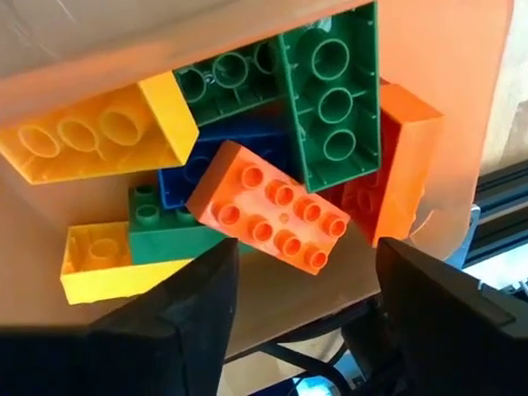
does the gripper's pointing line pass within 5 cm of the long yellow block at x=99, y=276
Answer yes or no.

No.

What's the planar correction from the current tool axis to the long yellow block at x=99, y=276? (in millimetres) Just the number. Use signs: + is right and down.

[-85, 27]

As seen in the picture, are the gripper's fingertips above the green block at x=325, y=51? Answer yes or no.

No.

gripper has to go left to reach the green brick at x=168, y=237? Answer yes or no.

Yes.

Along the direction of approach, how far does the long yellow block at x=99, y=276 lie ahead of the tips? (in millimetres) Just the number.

34

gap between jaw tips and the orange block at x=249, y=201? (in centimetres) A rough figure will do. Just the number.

4

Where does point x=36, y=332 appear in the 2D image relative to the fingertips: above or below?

Below.

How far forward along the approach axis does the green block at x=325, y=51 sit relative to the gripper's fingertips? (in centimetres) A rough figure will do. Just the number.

3

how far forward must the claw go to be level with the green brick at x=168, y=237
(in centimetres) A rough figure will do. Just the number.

4

